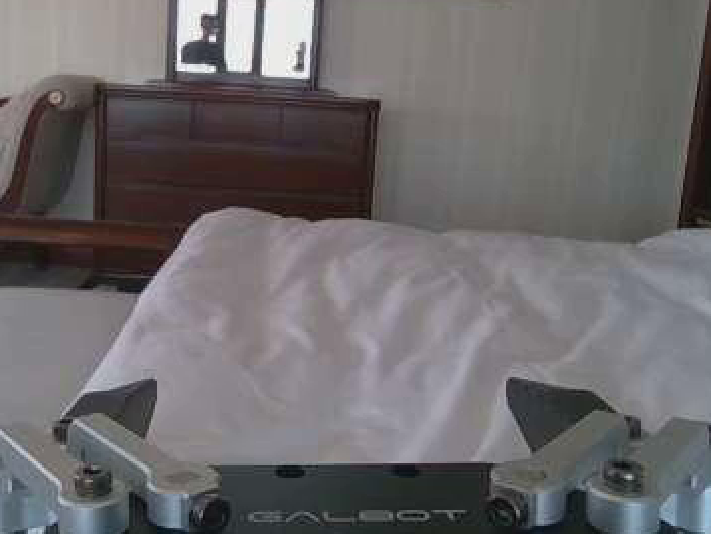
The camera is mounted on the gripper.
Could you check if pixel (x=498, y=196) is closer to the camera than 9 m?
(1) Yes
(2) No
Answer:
1
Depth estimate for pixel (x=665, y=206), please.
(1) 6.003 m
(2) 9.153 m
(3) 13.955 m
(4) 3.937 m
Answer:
4
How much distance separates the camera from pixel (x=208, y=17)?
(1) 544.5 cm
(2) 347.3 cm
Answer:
2
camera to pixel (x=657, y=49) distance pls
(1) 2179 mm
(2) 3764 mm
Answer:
2
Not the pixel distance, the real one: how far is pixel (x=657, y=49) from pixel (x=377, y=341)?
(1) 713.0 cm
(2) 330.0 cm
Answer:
2
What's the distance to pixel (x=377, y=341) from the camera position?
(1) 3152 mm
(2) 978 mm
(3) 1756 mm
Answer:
2
